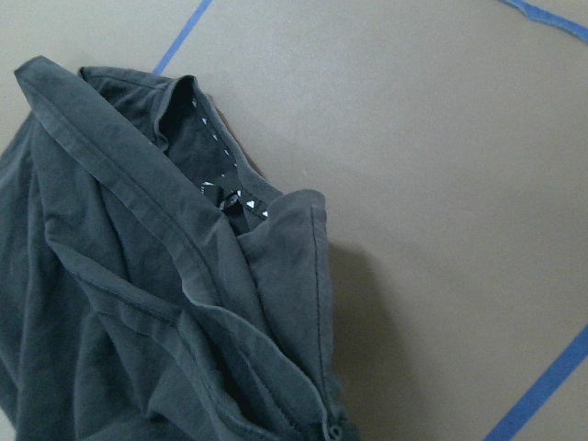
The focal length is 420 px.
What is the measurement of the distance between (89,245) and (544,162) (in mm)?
327

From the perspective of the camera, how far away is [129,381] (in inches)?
11.85

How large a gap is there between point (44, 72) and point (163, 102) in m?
0.10

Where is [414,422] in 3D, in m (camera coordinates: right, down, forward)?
(0.074, 0.126, 0.263)

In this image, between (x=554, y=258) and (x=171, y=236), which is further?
(x=171, y=236)

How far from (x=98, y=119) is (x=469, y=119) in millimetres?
282

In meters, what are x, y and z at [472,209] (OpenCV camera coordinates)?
(0.114, -0.006, 0.274)

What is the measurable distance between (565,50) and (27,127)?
0.47 m

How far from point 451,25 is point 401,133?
0.09 meters

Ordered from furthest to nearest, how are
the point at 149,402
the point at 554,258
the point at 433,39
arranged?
the point at 433,39
the point at 149,402
the point at 554,258

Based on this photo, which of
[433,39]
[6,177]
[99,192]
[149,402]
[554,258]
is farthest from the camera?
[6,177]

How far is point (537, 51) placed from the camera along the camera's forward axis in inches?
10.88

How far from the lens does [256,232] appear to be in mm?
283

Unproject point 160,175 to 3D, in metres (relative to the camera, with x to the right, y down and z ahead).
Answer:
(-0.103, -0.034, 0.326)

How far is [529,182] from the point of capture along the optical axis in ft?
0.86

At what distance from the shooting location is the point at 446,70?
29.9cm

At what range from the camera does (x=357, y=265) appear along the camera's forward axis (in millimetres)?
297

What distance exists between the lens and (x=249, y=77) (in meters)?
0.37

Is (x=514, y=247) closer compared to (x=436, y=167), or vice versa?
(x=514, y=247)

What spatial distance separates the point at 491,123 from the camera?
280 mm

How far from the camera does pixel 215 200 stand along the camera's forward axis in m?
0.33

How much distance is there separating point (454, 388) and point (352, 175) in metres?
0.15

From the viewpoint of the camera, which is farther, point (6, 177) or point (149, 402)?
point (6, 177)
